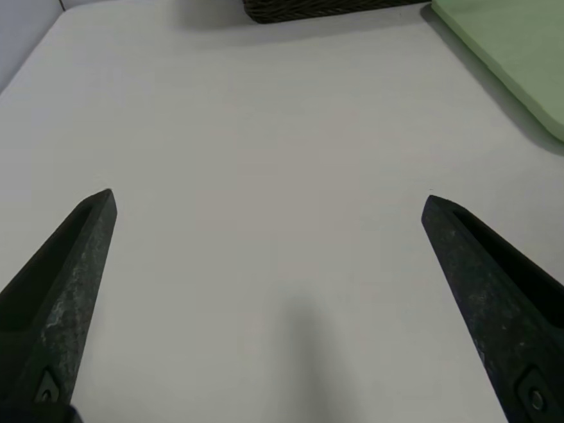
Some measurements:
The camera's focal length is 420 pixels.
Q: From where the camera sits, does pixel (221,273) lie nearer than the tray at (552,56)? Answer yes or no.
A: Yes.
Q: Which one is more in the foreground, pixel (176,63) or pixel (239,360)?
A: Pixel (239,360).
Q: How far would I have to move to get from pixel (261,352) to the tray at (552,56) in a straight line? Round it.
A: Approximately 32 cm.
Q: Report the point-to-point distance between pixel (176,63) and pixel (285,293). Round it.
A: Approximately 28 cm.
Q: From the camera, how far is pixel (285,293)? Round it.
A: Approximately 21 cm.
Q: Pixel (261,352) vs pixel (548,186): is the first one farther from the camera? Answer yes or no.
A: No.
